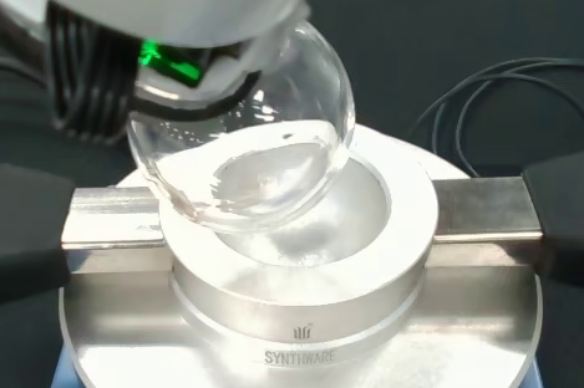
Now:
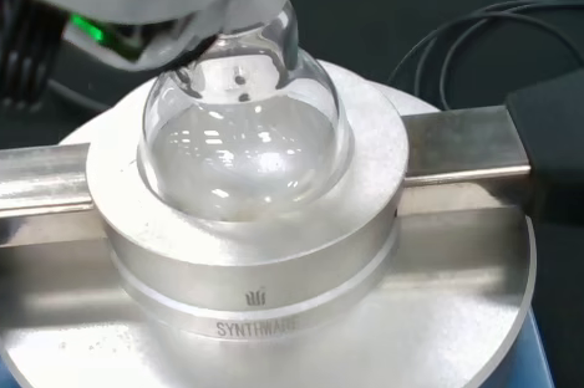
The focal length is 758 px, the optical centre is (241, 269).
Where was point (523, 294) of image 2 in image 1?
[530, 341]
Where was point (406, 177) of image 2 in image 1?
[436, 235]
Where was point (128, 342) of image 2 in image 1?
[185, 362]
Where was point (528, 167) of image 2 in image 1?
[540, 233]
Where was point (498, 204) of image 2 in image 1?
[513, 263]
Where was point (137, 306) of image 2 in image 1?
[193, 331]
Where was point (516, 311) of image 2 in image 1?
[523, 356]
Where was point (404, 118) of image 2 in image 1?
[434, 183]
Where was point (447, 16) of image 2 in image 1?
[465, 71]
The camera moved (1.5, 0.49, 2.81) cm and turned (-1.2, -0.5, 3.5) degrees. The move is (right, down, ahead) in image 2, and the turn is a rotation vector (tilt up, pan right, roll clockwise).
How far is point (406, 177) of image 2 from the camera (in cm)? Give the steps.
Same point in image 1: (436, 235)
Lens distortion: small
Corrected for the turn = (436, 235) rotated by (1.2, 0.5, -3.5) degrees = (440, 207)
Disparity in x = 440 - 406 = 34 px
Pixels from centre = 440 - 241 = 199 px
Depth = (focal length * move right - pixels from centre * move ahead) / disparity = (758 * 1.5 - 199 * 2.81) / 34 = (1137 - 559.19) / 34 = 577.81 / 34 = 17.0 cm
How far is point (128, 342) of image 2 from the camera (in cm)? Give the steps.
Same point in image 1: (185, 362)
Lens distortion: small
Corrected for the turn = (185, 362) rotated by (1.2, 0.5, -3.5) degrees = (197, 349)
Disparity in x = 197 - 128 = 69 px
Pixels from centre = 197 - 241 = -44 px
Depth = (focal length * move right - pixels from centre * move ahead) / disparity = (758 * 1.5 - (-44) * 2.81) / 69 = (1137 - (-123.64)) / 69 = 1260.64 / 69 = 18.3 cm
